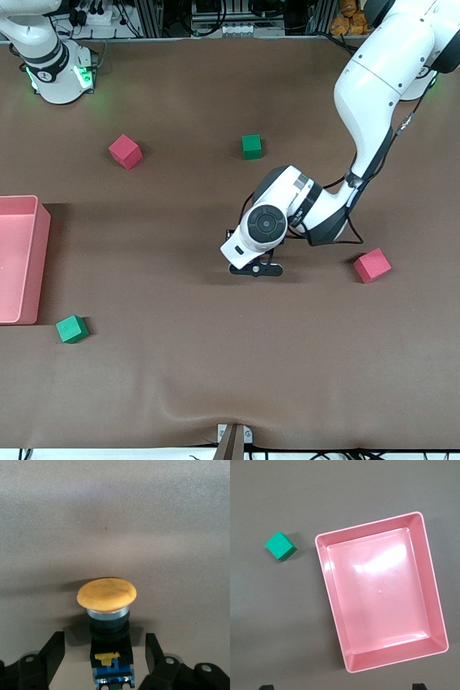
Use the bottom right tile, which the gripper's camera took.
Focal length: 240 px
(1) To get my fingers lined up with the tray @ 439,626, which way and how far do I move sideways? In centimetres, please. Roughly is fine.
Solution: Maybe 21 cm to the right.
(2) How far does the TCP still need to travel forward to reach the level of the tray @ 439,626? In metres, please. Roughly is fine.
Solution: Around 0.40 m to go.
